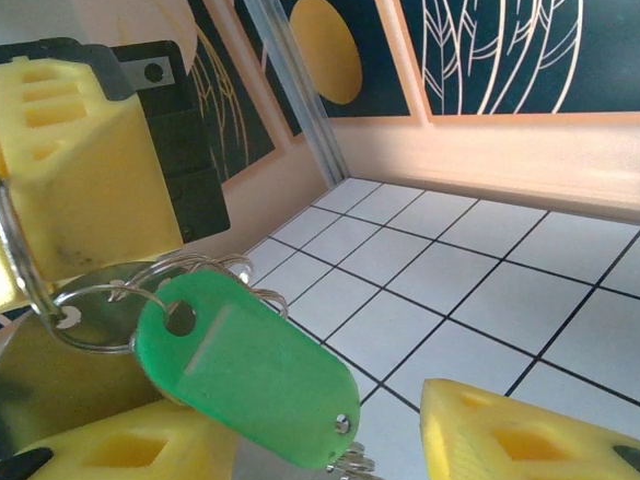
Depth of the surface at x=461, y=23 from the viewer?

Close to 498 millimetres.

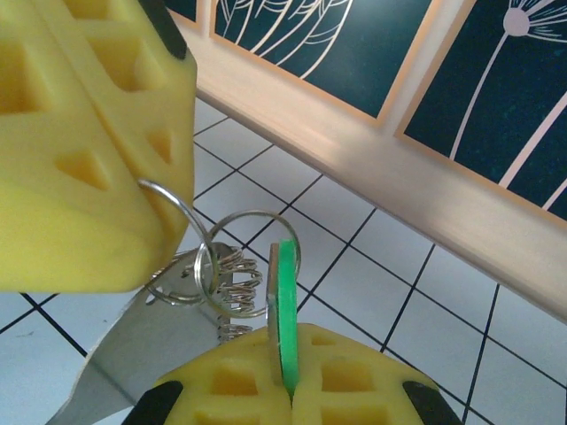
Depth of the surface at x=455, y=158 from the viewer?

Close to 465 millimetres.

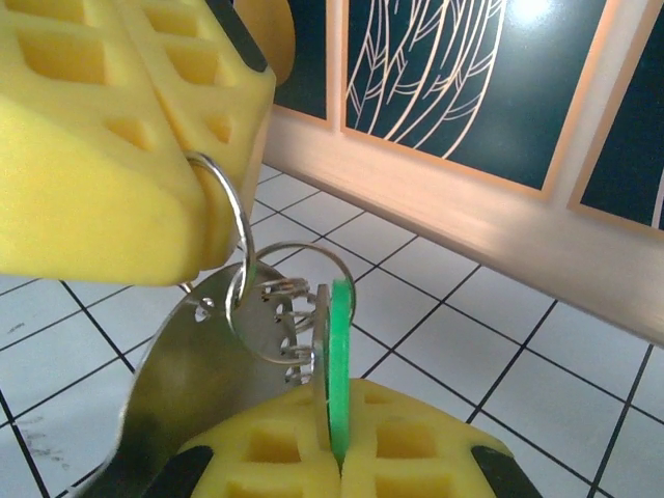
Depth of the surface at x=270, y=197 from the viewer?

Close to 694 millimetres.

